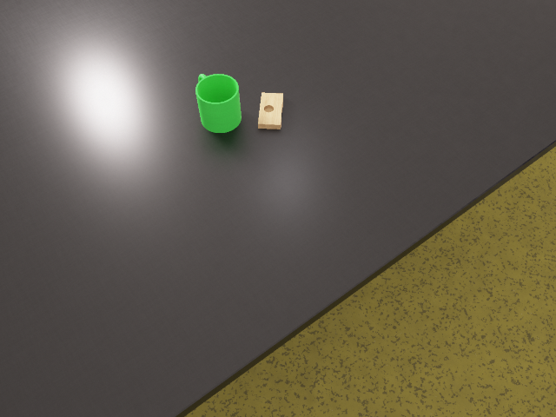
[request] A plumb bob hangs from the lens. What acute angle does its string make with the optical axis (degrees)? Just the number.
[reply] 34
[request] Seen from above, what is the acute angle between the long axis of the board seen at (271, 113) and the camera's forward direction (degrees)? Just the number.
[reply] 5
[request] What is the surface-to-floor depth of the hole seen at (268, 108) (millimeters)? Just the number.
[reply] 8
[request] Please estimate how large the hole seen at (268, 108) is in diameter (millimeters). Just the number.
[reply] 20
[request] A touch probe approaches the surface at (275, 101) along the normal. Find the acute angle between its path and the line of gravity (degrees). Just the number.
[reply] 1
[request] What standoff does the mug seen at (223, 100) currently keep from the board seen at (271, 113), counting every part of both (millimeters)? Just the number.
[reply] 36
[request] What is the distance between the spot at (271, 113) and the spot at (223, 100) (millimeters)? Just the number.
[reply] 103
